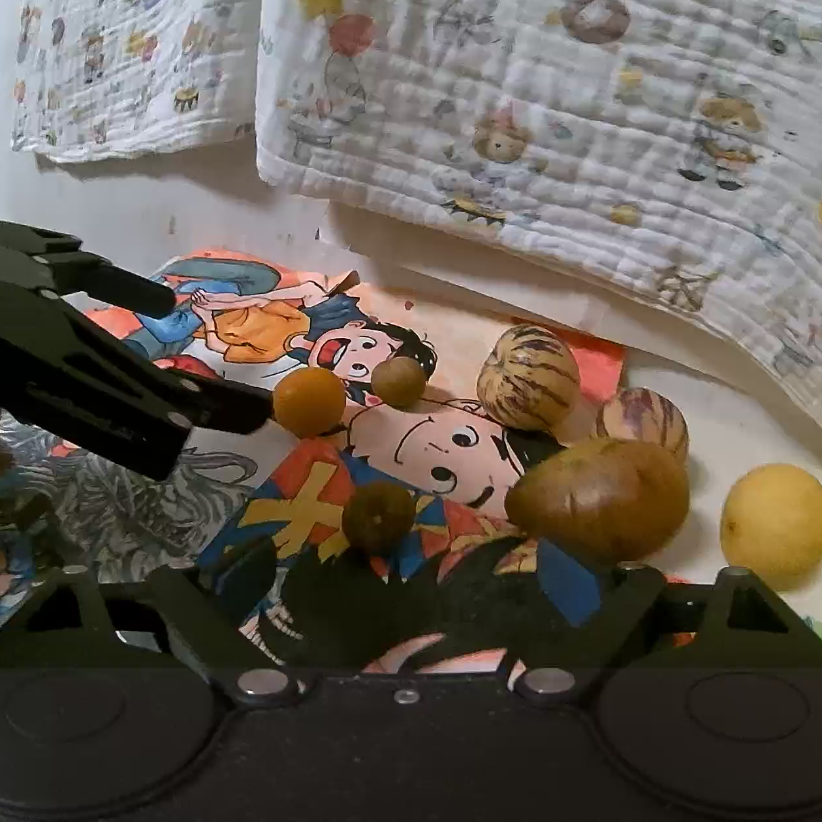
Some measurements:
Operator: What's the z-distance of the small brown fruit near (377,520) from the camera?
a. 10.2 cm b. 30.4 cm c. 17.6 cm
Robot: c. 17.6 cm
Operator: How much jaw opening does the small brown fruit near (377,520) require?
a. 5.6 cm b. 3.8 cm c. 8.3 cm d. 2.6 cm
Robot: d. 2.6 cm
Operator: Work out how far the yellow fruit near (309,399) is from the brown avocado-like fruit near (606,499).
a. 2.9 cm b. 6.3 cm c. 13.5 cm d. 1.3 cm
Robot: c. 13.5 cm
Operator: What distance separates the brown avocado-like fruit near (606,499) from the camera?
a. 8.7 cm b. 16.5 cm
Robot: b. 16.5 cm
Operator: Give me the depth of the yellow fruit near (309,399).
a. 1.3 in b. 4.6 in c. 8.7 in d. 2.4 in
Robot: c. 8.7 in
